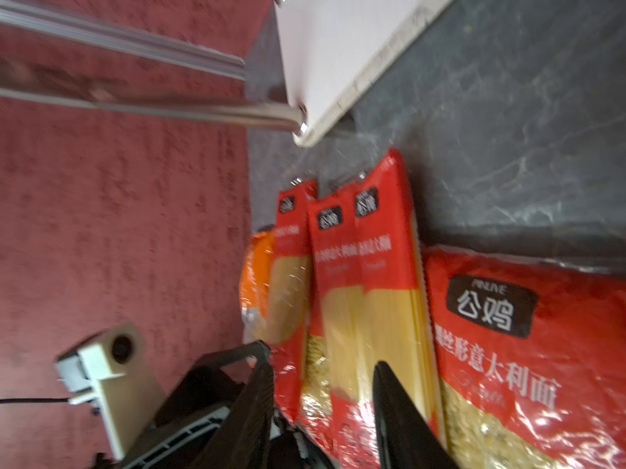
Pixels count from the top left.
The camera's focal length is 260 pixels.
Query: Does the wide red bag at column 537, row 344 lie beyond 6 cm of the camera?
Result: yes
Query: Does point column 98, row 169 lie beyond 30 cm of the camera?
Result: yes
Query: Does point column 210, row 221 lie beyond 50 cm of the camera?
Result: yes
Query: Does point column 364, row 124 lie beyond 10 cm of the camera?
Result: yes
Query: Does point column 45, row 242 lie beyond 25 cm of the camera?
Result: yes
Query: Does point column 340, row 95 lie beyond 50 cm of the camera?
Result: no
